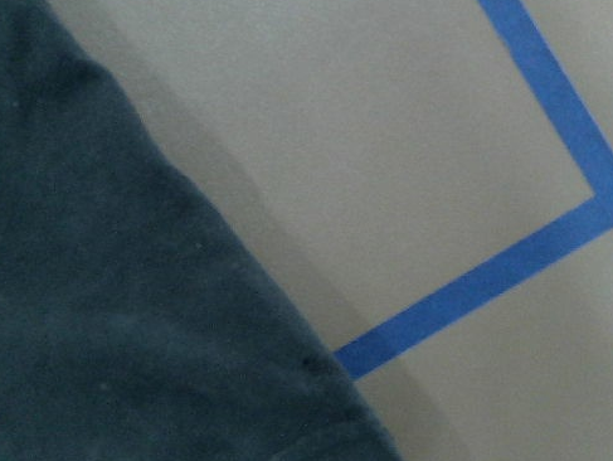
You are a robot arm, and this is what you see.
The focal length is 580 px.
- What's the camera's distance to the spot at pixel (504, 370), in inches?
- 6.2 inches
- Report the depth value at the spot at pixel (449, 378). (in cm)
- 15.9 centimeters
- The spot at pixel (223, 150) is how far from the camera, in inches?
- 6.5 inches
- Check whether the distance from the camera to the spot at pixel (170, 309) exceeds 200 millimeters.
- no
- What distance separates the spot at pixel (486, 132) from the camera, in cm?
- 15.8 centimeters
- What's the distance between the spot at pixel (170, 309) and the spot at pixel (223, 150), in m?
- 0.046 meters
